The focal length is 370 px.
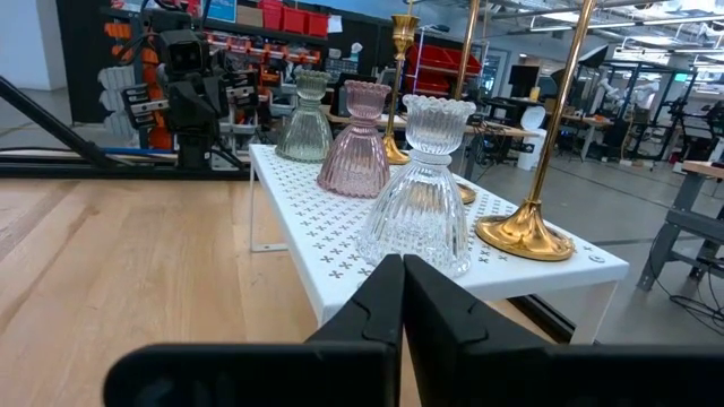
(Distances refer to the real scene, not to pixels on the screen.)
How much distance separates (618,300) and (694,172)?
0.828 meters

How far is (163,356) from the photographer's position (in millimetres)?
35

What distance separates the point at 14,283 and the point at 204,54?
361mm

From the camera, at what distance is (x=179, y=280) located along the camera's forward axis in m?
0.399

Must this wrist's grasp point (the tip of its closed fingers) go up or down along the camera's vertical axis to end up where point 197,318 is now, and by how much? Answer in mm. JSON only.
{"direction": "down", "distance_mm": 91}

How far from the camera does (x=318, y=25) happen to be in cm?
219.2

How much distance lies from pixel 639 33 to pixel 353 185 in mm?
6271

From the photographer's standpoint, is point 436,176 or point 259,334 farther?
point 259,334

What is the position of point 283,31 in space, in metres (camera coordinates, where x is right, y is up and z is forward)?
(-0.472, 1.017, 2.130)

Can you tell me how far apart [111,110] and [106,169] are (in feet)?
7.546

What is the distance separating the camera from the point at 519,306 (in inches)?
18.94

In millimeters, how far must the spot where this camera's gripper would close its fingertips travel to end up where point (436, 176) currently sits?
107

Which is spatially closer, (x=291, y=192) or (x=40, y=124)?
(x=291, y=192)

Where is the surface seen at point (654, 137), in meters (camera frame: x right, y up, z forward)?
(4.209, 0.976, 5.239)

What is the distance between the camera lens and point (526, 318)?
1.530 ft

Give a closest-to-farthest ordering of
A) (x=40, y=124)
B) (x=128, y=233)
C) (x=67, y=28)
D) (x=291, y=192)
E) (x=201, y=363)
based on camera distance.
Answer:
(x=201, y=363) → (x=291, y=192) → (x=128, y=233) → (x=40, y=124) → (x=67, y=28)

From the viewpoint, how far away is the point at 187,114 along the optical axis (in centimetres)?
54.5

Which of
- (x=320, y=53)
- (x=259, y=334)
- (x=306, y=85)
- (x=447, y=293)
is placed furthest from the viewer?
(x=320, y=53)

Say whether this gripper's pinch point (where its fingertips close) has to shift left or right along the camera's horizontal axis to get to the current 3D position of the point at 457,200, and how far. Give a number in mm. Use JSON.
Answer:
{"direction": "right", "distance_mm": 44}

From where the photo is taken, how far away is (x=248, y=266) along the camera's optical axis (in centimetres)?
44.5

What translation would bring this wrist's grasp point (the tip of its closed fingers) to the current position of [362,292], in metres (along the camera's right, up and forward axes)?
(-0.011, 0.000, -0.031)

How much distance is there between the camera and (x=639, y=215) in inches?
145.09

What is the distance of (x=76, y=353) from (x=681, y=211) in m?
2.779

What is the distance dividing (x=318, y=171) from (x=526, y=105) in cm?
518.9

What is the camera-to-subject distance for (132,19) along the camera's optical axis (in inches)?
88.20

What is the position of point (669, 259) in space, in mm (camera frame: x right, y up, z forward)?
(1893, -340, 2242)
